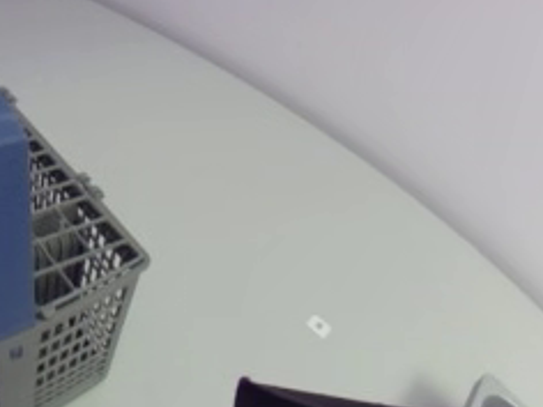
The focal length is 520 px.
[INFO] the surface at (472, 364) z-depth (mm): 447
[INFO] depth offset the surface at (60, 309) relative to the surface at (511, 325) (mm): -309
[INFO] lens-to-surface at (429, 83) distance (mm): 567
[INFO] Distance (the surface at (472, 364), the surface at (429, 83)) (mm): 296
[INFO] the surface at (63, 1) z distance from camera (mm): 726
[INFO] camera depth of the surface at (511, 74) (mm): 509
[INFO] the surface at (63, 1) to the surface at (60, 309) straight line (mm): 674
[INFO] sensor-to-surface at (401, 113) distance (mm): 601
